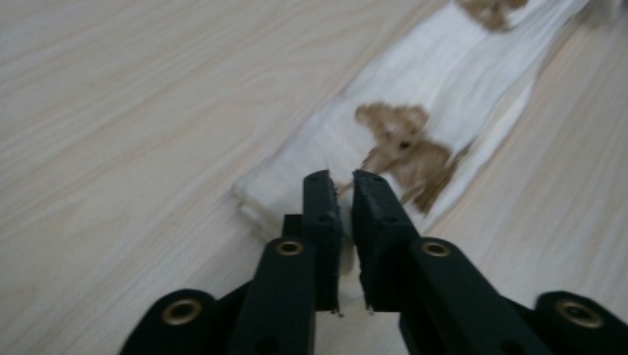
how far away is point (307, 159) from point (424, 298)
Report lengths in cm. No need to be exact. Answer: 10 cm
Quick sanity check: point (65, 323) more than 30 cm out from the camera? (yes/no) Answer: no
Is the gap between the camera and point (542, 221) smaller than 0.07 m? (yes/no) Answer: no
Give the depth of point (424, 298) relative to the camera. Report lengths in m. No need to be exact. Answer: 0.06 m
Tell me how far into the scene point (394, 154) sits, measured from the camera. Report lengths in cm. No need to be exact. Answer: 16 cm
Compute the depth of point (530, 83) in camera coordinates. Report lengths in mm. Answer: 198 mm
